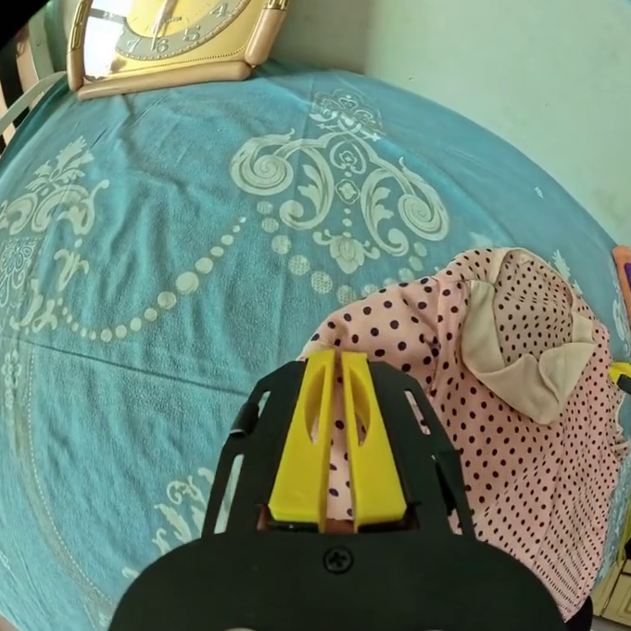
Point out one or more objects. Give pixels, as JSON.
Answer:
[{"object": "pale wall", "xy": [538, 49]}]

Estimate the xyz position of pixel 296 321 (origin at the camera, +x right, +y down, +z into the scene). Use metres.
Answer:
(-0.016, 0.005, 0.217)

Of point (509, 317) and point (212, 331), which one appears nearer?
point (212, 331)

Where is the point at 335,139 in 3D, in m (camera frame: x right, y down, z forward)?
(0.021, -0.227, 0.297)

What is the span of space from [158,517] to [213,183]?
1.016 ft

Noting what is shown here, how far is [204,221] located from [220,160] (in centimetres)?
8.8

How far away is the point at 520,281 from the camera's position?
0.915 ft

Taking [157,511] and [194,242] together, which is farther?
[194,242]

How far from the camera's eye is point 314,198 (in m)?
0.26

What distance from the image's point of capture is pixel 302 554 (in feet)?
0.13

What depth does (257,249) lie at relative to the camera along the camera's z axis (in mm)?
231

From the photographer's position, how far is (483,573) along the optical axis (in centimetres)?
2.9

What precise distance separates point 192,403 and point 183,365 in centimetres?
3.0

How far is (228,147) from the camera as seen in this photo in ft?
0.87

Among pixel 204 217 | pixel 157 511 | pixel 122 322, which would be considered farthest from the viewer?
pixel 204 217

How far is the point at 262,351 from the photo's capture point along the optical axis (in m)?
0.20

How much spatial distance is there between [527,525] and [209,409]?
0.40m

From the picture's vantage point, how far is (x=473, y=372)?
0.23 metres
